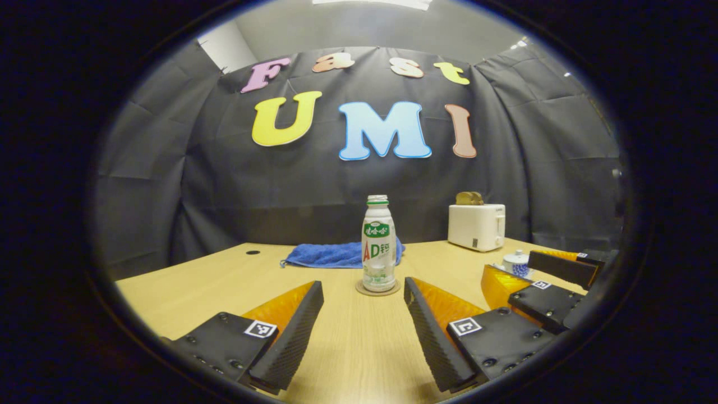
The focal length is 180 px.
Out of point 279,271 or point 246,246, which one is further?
point 246,246

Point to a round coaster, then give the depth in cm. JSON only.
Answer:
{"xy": [378, 293], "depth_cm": 31.8}

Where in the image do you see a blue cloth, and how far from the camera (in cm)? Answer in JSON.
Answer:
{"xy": [327, 255], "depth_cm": 51.3}

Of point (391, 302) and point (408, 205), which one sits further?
point (408, 205)

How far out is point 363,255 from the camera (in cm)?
33.1

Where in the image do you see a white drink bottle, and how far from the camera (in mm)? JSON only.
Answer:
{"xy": [377, 246], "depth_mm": 314}

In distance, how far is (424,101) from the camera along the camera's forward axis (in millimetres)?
664

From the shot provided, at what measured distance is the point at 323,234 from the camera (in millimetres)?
690

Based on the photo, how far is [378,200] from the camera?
328mm

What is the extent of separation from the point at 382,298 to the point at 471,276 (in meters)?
0.217

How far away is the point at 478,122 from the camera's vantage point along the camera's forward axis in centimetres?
67.1

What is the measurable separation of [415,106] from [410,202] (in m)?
0.490

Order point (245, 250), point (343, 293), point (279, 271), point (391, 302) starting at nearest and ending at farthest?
point (391, 302), point (343, 293), point (279, 271), point (245, 250)

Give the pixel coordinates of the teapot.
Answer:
[516,262]

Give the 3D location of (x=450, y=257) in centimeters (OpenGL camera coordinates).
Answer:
(28.2, -18.1, -48.4)

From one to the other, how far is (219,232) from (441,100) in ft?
4.374

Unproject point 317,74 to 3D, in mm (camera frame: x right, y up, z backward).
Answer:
(-220, 788, -687)

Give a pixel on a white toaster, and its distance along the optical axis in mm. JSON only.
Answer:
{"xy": [477, 226], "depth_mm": 490}

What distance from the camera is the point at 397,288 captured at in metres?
0.334

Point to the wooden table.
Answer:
[348, 348]

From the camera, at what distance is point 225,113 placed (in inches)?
27.36

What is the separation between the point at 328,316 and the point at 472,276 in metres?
0.325

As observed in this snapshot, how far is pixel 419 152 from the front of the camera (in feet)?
2.160
